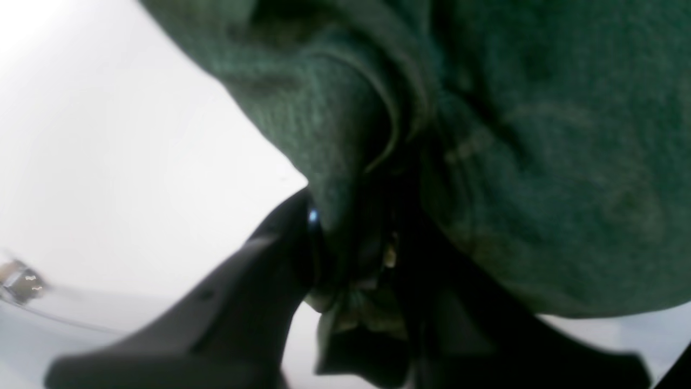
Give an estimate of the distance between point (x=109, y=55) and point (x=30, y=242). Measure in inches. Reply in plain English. Roughly 11.6 inches.
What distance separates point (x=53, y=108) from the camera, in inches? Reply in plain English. About 6.1 inches from the camera.
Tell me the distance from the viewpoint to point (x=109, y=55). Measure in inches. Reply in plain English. Point (x=109, y=55) sits about 5.0 inches away.
